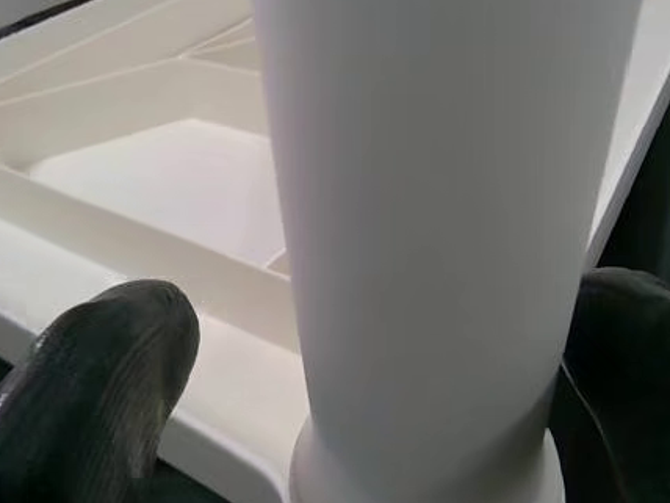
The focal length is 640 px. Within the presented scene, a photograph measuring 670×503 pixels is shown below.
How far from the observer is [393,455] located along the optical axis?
0.07 metres

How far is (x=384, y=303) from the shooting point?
2.48 inches

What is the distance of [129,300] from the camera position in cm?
8.0

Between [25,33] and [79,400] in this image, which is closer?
[79,400]

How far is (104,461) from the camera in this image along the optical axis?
6.1 centimetres

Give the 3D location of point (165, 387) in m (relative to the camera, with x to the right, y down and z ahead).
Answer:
(-0.021, 0.017, 0.078)

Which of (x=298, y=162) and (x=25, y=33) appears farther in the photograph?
(x=25, y=33)

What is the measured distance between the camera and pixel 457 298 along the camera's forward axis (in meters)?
0.06

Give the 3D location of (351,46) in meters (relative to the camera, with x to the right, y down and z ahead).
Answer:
(0.001, -0.017, 0.052)

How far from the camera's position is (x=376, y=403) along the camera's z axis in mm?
70

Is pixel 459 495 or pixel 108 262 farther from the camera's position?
pixel 108 262

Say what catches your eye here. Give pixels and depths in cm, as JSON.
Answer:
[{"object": "leg", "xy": [435, 191], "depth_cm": 5.6}]

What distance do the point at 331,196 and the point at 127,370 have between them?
0.03 meters

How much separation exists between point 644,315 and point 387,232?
0.126 ft

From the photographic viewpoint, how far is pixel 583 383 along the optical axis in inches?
3.25

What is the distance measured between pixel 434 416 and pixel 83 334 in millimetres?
40

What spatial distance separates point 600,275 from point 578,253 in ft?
0.08

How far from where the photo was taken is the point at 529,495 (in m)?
0.08
